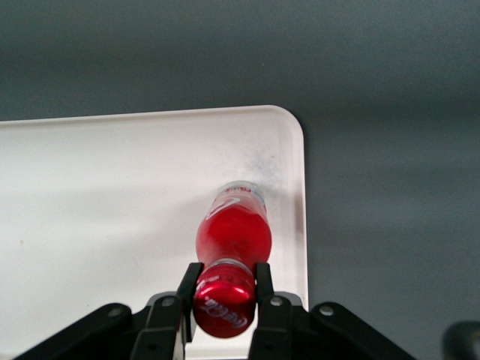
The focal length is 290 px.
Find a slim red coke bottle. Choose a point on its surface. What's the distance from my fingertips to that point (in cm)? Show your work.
Where the fingertips would meet: pixel (225, 279), depth ≈ 15.5 cm
Slim red coke bottle: pixel (232, 236), depth ≈ 16.4 cm
Forward = object depth − fingertip depth = 16.4 − 15.5 = 0.9 cm
Right of the fingertips ≈ 0.4 cm
Down from the fingertips ≈ -2.1 cm
Distance = √(forward² + right² + down²) = √(0.9² + 0.4² + (-2.1)²) = 2.3 cm
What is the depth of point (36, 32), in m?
0.28
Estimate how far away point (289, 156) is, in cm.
29.2
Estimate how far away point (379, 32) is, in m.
0.28
